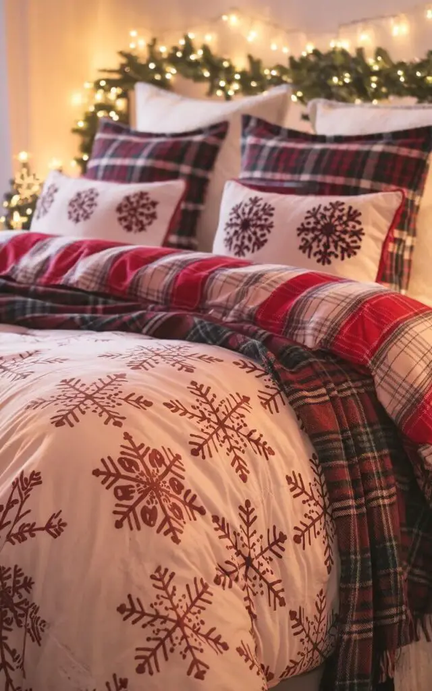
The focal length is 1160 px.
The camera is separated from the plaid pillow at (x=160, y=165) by twelve feet.
